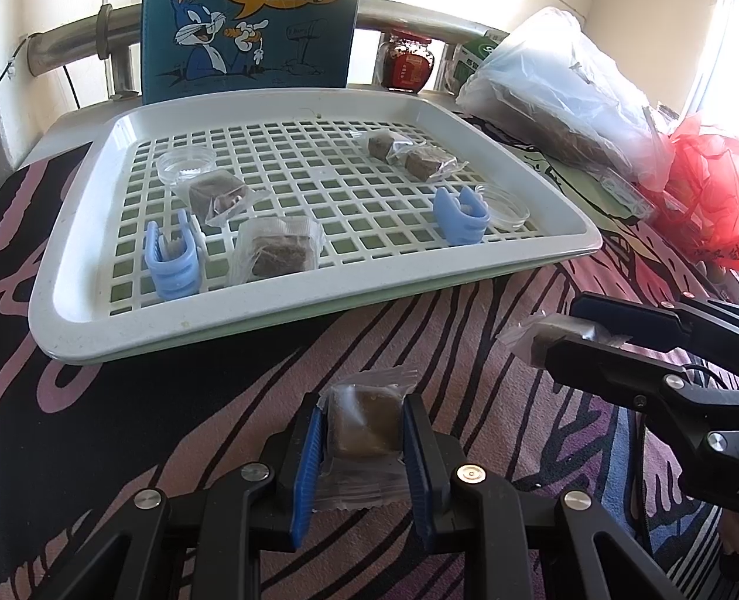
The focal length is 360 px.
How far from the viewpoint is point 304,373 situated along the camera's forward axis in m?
0.14

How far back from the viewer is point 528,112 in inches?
15.20

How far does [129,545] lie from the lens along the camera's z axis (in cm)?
4.9

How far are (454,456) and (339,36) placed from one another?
45.5 centimetres

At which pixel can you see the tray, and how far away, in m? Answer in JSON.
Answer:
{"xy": [318, 285], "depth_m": 0.121}

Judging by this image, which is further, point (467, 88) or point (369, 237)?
point (467, 88)

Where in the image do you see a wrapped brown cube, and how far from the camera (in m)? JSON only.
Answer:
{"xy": [365, 427], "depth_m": 0.105}

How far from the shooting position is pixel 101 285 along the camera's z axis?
134 millimetres

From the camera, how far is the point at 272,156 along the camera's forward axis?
0.24m

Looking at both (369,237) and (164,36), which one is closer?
(369,237)

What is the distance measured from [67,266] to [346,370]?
0.13 metres

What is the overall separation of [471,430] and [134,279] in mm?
162

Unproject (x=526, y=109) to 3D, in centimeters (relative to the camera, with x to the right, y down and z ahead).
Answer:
(20.4, -24.7, 38.7)

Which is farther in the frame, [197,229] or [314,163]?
[314,163]

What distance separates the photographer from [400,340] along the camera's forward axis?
16.1 cm

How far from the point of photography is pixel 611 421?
148 mm

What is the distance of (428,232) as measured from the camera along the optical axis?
0.663 feet

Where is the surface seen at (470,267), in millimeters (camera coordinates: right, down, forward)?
(42, -14, 145)

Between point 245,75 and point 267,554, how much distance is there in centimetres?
44.8
